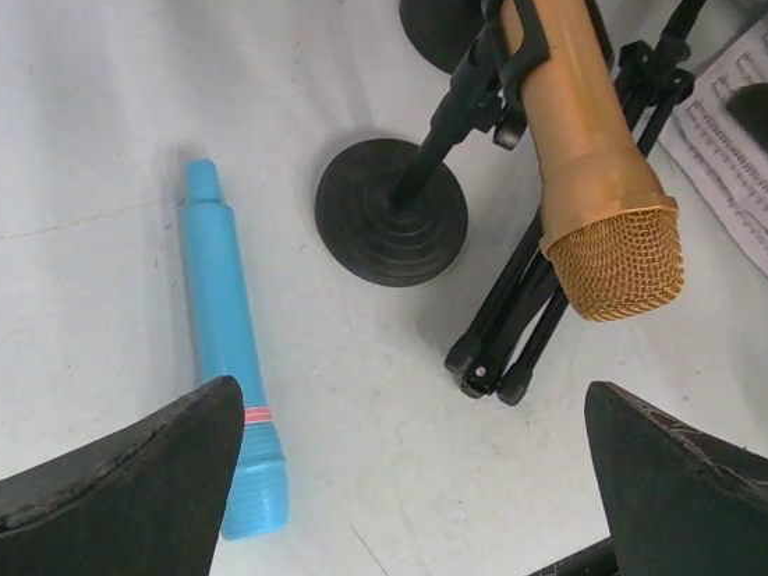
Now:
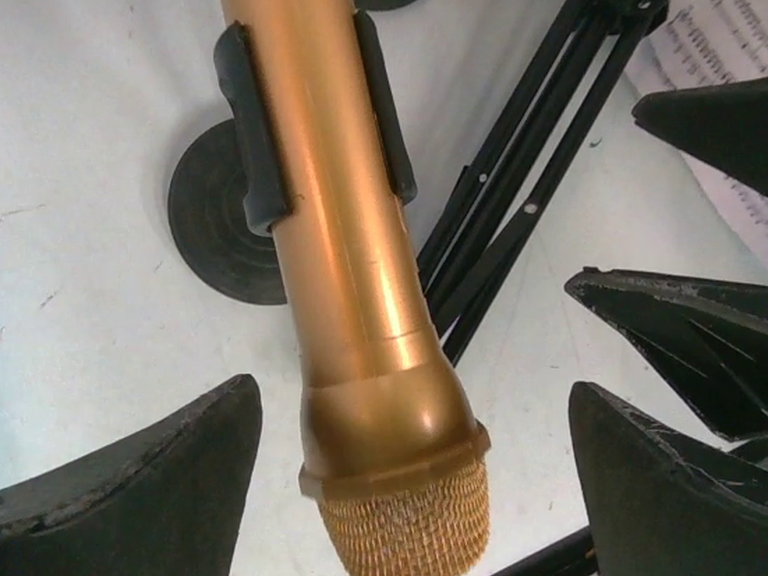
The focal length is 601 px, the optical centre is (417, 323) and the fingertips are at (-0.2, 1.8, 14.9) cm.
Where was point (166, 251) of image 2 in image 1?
[310, 236]
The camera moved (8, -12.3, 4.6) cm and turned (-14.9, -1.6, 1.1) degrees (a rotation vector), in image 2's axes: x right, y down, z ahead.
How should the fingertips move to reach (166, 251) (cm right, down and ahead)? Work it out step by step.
Match in image 1: (310, 236)
Lens distortion: small
With the camera's turn undone = (310, 236) rotated by (14.9, 1.6, -1.1) degrees = (317, 69)
Shift in y = 69 − 251 = -182 px
Pixels from centre = 69 − 323 = -254 px
Depth = (focal length × move down − pixels from centre × move ahead) ÷ shift = (601 × (-12.3) − (-254) × 4.6) ÷ (-182) = (-7392.3 − (-1168.4)) ÷ (-182) = -6223.9 ÷ (-182) = 34.2 cm
Right of the camera = (x − centre x) × depth ÷ focal length = (166 − 417) × 34.2 ÷ 601 = -14.3 cm
Down from the camera = (y − centre y) × depth ÷ focal length = (251 − 323) × 34.2 ÷ 601 = -4.1 cm
From the fingertips = (right, down, depth) − fingertips = (-14.3, -4.1, 34.2) − (-0.2, 1.8, 14.9) = (-14.1, -5.9, 19.3) cm
Between the fingers? no
